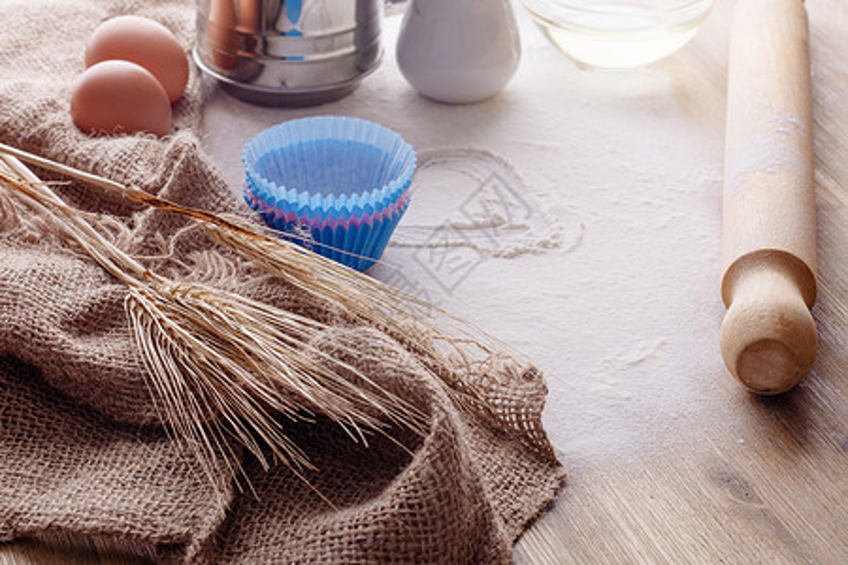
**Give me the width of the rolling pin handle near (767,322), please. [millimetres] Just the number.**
38

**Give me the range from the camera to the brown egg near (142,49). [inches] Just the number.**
30

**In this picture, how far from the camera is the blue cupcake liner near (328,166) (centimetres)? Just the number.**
72

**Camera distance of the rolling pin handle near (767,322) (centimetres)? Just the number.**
62

